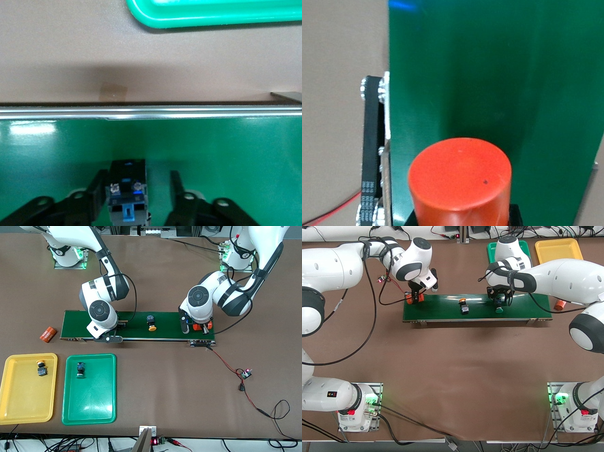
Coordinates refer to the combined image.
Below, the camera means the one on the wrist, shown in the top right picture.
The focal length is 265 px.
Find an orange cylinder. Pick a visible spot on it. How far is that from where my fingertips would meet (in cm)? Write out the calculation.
Where the fingertips would meet: pixel (467, 219), depth ≈ 16.4 cm
Orange cylinder: pixel (461, 198), depth ≈ 10.5 cm
Forward = object depth - fingertip depth = 10.5 - 16.4 = -5.9 cm
Right of the fingertips ≈ 0.2 cm
Down from the fingertips ≈ -3.1 cm
Straight-line distance = √(forward² + right² + down²) = √((-5.9)² + 0.2² + (-3.1)²) = 6.7 cm
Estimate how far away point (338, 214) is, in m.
0.287
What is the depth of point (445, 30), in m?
0.154
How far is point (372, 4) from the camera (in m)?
0.207
